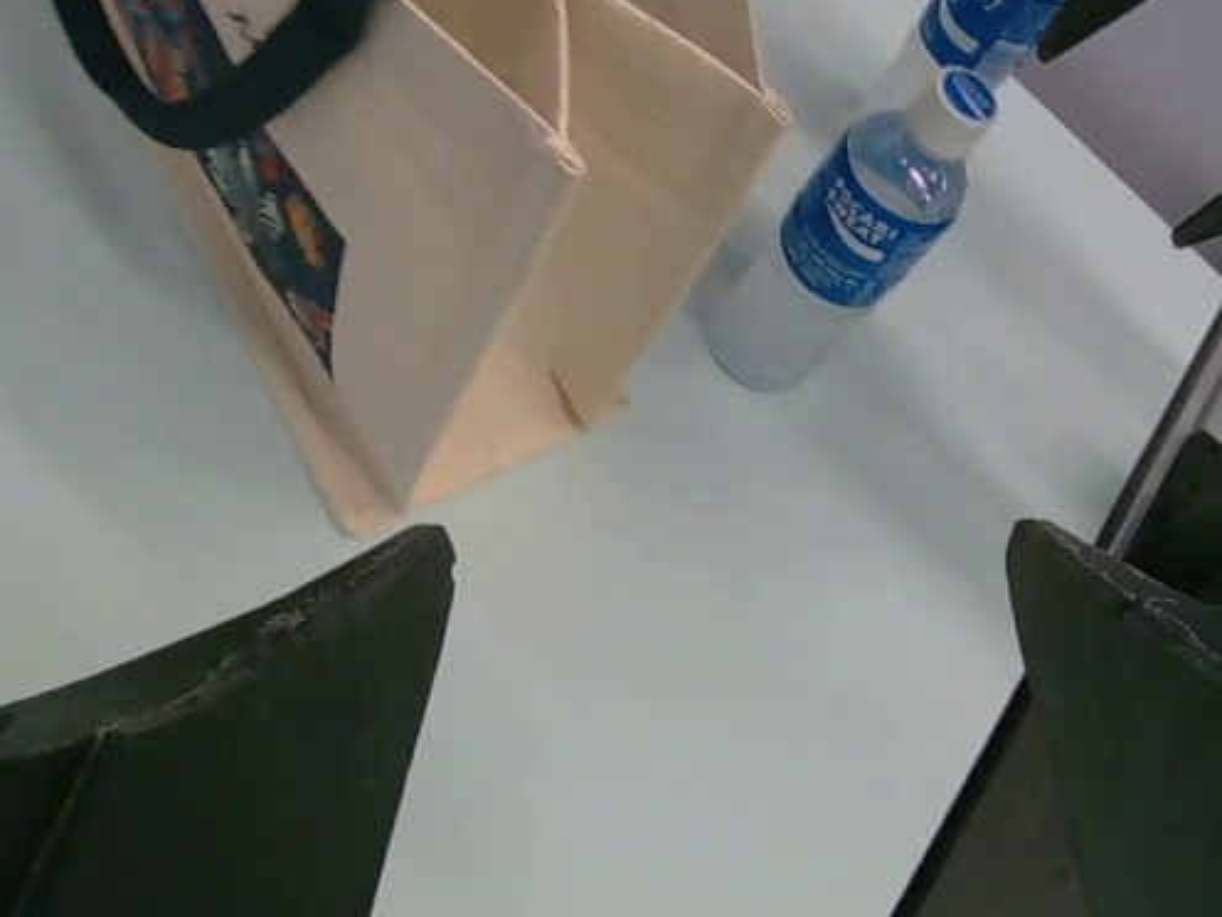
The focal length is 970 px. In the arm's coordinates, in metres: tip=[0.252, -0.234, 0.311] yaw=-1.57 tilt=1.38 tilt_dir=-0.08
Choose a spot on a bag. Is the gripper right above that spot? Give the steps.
Bag: at (459, 203)
Where the gripper would land: (467, 788)
Offset right in the picture: about -0.045 m
Offset up in the picture: about 0.123 m
Picture right, in the arm's axes = (cos(yaw), sin(yaw)) = (cos(-1.57), sin(-1.57)) = (0.001, -1.000)
Picture up, in the arm's axes = (-sin(yaw), cos(yaw)) = (1.000, 0.001)
Move = offset right * picture right + offset up * picture up = -0.045 * (0.001, -1.000) + 0.123 * (1.000, 0.001) = (0.123, 0.045) m
New position = tip + move = (0.252, -0.234) + (0.123, 0.045) = (0.375, -0.189) m
Length of the move = sqrt(0.123^2 + 0.045^2) = 0.131 m
Lined up (within 0.02 m)? 0.131 >= 0.02, so no
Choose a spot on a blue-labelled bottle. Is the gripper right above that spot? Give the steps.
Blue-labelled bottle: at (885, 195)
Where the gripper would land: (467, 788)
Offset right in the picture: about 0.127 m
Offset up in the picture: about 0.226 m
Picture right, in the arm's axes = (cos(yaw), sin(yaw)) = (cos(-1.57), sin(-1.57)) = (0.001, -1.000)
Picture up, in the arm's axes = (-sin(yaw), cos(yaw)) = (1.000, 0.001)
Move = offset right * picture right + offset up * picture up = 0.127 * (0.001, -1.000) + 0.226 * (1.000, 0.001) = (0.226, -0.127) m
New position = tip + move = (0.252, -0.234) + (0.226, -0.127) = (0.478, -0.361) m
Length of the move = sqrt(0.226^2 + (-0.127)^2) = 0.259 m
Lined up (within 0.02 m)? 0.259 >= 0.02, so no
